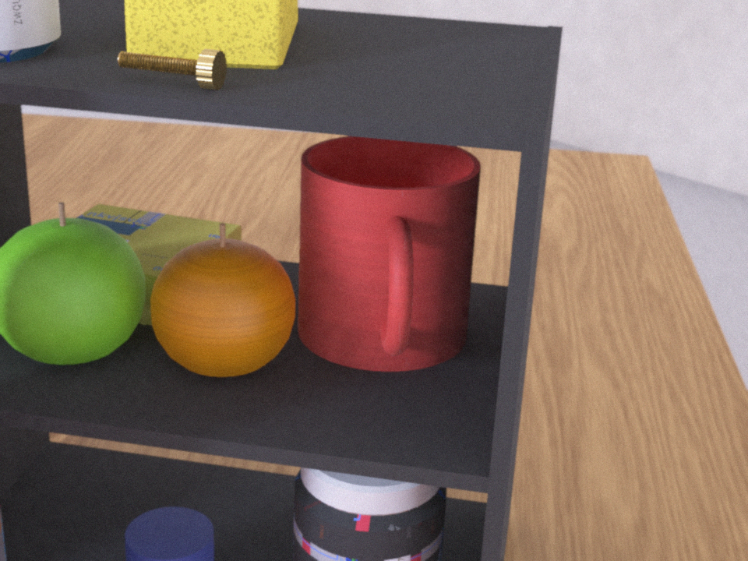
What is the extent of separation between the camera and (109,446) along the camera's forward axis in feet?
2.337

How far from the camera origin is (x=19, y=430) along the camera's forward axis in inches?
25.90

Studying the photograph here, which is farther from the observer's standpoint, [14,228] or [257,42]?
[14,228]

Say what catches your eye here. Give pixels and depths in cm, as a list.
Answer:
- bolt (202, 68): 40.6 cm

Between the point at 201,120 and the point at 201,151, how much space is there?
2.891 ft

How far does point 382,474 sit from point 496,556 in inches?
2.22

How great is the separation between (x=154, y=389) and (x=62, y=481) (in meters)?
0.206

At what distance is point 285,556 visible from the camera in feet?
1.994

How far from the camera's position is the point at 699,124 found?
342.5 cm

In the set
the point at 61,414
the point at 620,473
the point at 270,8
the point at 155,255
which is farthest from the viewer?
the point at 620,473

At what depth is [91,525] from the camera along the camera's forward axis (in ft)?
2.052

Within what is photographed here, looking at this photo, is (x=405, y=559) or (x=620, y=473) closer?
(x=405, y=559)

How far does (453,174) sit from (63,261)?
7.27 inches

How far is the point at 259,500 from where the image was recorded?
2.144 ft

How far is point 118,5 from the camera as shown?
1.814ft

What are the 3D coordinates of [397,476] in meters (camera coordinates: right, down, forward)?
(0.009, 0.077, 0.445)

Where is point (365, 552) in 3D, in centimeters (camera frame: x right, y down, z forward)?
(-0.4, 11.9, 49.9)

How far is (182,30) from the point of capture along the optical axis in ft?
1.440
